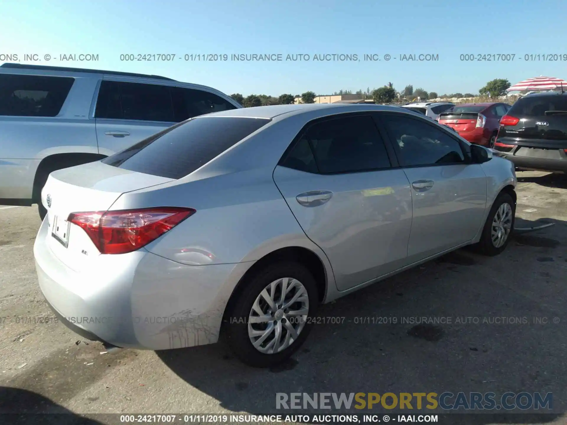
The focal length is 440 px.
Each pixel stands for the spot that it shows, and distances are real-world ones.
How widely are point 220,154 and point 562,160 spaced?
22.5 ft

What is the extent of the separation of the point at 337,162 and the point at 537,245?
3267 millimetres

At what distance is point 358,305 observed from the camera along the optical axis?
146 inches

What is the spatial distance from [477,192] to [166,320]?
316cm

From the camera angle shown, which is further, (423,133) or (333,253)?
(423,133)

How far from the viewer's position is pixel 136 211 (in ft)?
7.34

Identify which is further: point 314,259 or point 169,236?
point 314,259

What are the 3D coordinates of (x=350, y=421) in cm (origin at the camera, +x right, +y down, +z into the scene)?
(37, 113, 240)

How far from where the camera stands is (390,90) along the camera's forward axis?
3095cm

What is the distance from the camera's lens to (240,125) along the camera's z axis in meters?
3.02

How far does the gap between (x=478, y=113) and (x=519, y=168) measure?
374 centimetres

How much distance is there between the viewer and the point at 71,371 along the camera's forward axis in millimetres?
2809

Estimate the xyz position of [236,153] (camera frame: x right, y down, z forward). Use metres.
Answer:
(-0.28, -0.36, 2.67)

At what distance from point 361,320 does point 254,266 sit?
1275 mm

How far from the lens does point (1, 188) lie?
189 inches

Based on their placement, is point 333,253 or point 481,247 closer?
point 333,253

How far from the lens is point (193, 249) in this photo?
231cm

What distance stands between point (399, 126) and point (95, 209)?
8.14ft

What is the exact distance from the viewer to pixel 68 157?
5.07m

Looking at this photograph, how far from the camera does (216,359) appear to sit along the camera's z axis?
2.95m

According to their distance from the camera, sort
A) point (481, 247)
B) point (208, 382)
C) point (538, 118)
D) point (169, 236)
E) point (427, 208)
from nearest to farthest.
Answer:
1. point (169, 236)
2. point (208, 382)
3. point (427, 208)
4. point (481, 247)
5. point (538, 118)

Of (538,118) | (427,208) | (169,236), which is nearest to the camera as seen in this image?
(169,236)

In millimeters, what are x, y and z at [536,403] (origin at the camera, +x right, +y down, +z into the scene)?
(1423, 1079, 2490)
